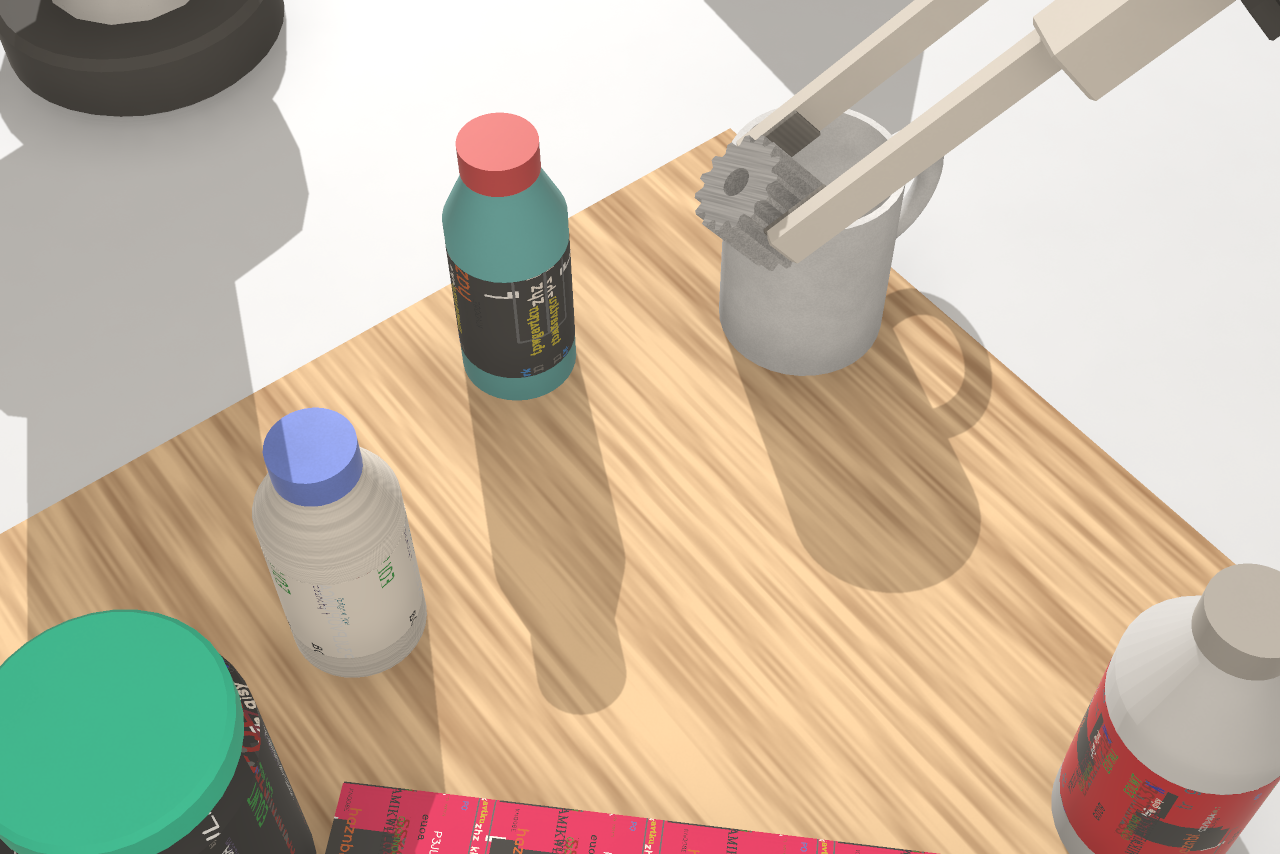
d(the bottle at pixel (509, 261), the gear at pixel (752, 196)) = 19.9 cm
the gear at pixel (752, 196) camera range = 41.9 cm
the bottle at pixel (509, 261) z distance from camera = 60.3 cm
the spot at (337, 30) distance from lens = 80.9 cm
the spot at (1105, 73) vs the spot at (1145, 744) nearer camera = The spot at (1105, 73)
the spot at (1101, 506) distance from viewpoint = 63.8 cm
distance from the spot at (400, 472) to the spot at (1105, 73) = 35.3 cm
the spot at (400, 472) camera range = 65.0 cm
